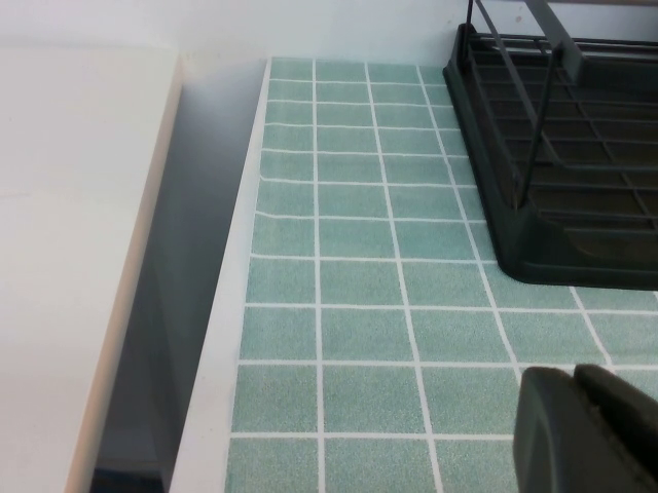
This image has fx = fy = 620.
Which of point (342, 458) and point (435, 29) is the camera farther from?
point (435, 29)
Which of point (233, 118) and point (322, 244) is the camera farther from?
point (233, 118)
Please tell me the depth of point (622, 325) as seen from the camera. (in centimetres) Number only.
32.9
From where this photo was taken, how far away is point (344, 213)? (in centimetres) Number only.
37.6
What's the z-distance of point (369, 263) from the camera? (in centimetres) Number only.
34.2
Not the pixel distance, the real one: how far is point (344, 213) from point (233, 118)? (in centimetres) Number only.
23.5
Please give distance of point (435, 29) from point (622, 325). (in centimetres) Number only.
30.9
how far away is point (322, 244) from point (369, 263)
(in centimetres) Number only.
2.9
